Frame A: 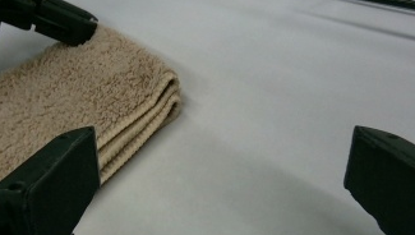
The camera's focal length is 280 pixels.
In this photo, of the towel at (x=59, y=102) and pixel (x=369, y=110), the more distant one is the towel at (x=59, y=102).
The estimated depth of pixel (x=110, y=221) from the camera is 141 mm.
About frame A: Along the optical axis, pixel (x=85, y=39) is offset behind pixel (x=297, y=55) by 35 mm.
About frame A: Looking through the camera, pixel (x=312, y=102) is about 155 mm away.
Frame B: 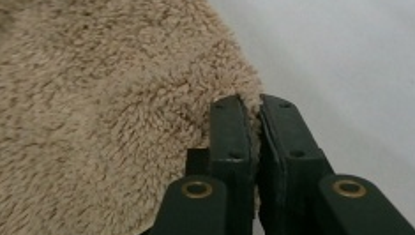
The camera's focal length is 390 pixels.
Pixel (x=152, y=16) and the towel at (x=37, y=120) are 56 mm apart.
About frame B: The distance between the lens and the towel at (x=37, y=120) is 131 mm.
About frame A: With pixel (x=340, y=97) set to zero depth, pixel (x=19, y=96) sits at 36 mm.
